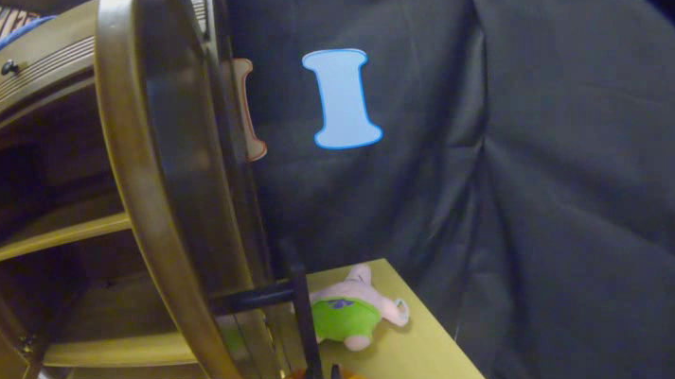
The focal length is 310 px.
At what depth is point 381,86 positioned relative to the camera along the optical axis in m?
0.809

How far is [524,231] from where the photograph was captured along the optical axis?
81.6 centimetres

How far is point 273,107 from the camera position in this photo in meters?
0.756

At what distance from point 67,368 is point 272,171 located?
2.682ft

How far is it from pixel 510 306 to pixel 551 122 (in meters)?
0.712

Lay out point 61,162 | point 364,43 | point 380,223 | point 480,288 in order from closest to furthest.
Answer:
point 61,162 < point 364,43 < point 380,223 < point 480,288

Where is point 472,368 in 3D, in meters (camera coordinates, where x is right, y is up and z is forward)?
(0.263, -0.354, 0.432)

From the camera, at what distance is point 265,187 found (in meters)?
0.789

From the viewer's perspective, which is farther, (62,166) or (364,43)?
(364,43)

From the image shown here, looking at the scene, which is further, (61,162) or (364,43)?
(364,43)

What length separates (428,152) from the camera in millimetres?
895

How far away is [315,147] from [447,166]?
422 mm

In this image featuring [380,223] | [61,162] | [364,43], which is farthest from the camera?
[380,223]

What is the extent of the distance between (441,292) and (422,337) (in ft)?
1.814

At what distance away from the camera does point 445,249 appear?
100.3 centimetres

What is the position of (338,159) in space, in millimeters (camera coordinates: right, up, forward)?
(3, 93, 820)

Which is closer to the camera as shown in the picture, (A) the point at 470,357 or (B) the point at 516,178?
(B) the point at 516,178

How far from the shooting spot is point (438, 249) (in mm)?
992

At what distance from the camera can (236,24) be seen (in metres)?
0.682

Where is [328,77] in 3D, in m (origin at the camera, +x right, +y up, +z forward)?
(-0.017, 0.340, 0.767)

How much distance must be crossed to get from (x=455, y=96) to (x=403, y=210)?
0.446 m

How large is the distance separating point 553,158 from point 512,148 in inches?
6.09

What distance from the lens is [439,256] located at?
1.003 m
